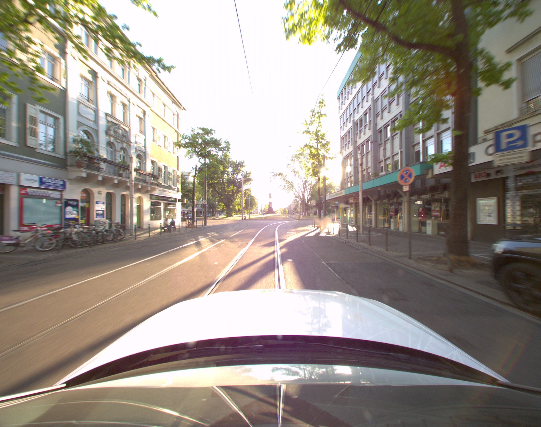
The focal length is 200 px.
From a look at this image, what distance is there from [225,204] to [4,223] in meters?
53.5

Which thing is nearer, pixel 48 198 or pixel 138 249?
pixel 138 249

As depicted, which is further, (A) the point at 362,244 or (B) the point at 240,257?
(A) the point at 362,244

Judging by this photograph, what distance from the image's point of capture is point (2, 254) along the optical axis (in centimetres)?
805

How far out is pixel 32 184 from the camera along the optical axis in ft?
37.0

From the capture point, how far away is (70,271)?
18.3 ft

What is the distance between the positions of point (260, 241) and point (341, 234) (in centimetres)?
677

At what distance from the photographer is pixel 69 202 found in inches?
528

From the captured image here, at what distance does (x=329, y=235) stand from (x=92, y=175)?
694 inches

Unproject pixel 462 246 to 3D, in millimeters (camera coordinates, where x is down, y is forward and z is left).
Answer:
(959, 5782, -5372)

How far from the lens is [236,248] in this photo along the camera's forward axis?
9286 millimetres

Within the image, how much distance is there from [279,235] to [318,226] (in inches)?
414

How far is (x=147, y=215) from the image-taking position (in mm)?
21771

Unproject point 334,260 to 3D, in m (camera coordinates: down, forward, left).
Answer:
(1.55, 6.57, -1.95)

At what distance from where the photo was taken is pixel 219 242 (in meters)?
10.9

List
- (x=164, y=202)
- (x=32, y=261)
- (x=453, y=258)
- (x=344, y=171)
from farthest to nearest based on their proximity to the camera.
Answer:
(x=344, y=171) → (x=164, y=202) → (x=32, y=261) → (x=453, y=258)

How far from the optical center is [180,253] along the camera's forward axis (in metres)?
8.01

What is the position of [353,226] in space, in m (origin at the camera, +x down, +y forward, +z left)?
(1.52, 22.43, -8.72)

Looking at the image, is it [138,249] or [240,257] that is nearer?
[240,257]

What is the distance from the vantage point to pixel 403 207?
14.9 meters

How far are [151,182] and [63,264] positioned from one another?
17.8 m

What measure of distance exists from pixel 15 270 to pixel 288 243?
9602 millimetres

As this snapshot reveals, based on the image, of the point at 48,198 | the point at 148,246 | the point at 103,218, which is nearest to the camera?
the point at 148,246
